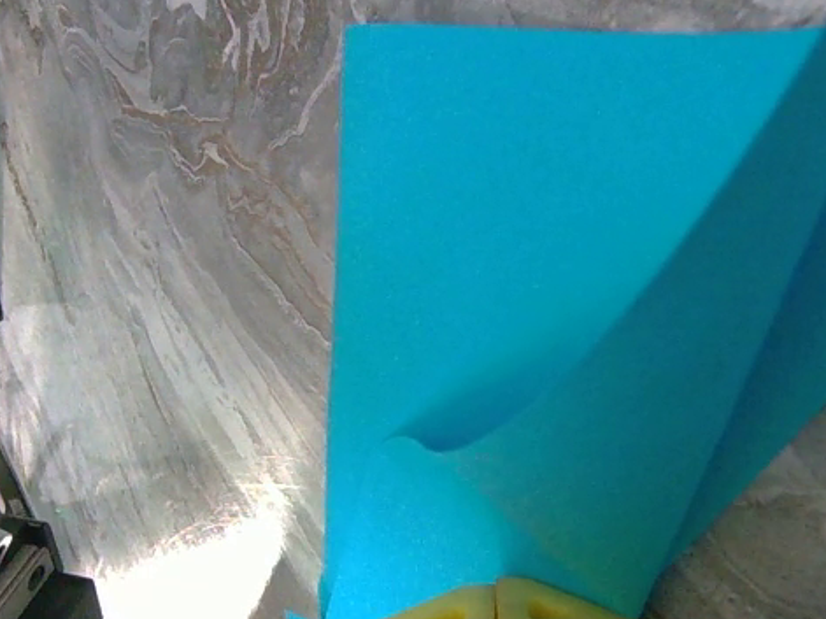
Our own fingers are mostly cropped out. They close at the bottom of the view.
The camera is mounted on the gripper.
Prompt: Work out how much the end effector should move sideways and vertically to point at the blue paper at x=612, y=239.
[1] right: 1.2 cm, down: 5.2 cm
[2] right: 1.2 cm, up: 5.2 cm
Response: 2

